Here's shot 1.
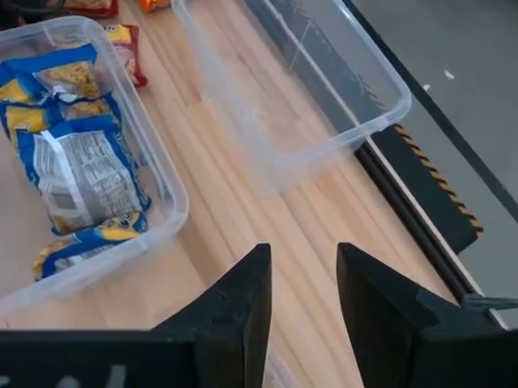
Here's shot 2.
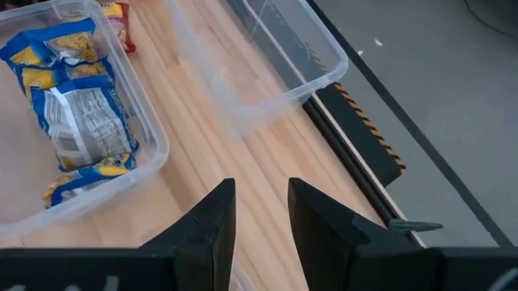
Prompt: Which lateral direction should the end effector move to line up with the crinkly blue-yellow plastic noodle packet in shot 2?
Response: left

